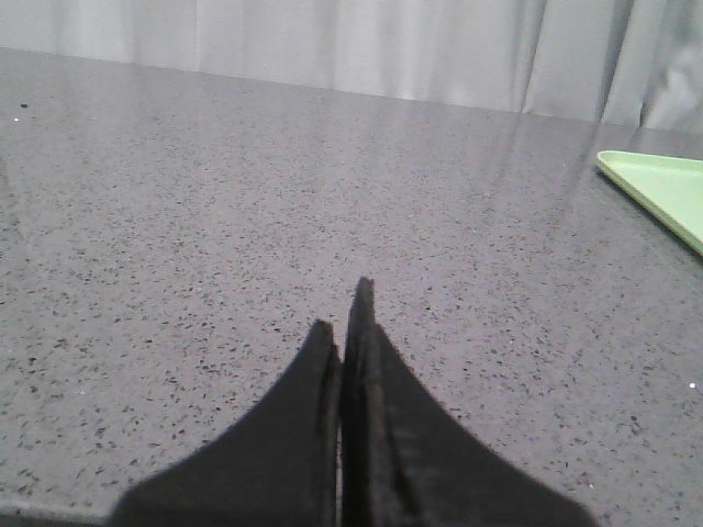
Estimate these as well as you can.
Given pixel column 100, row 257 and pixel column 263, row 70, return the one closer to the camera. Use a full sentence.
When pixel column 100, row 257 and pixel column 263, row 70 are compared by distance to the camera, the closer is pixel column 100, row 257.
